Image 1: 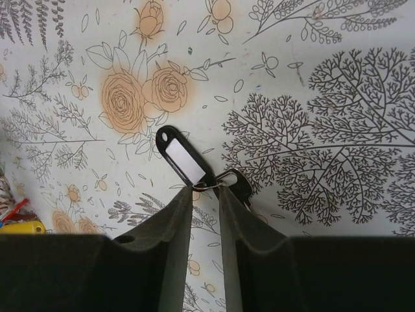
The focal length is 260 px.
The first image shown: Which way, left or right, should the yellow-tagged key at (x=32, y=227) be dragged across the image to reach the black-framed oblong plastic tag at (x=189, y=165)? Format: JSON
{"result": "right"}
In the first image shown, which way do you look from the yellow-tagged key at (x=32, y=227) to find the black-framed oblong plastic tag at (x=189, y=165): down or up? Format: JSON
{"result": "up"}
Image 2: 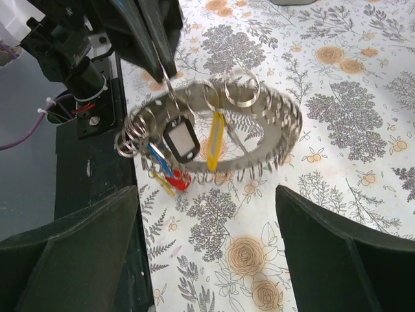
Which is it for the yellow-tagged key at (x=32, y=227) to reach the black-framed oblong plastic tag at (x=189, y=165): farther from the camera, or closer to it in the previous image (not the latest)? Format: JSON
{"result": "closer"}
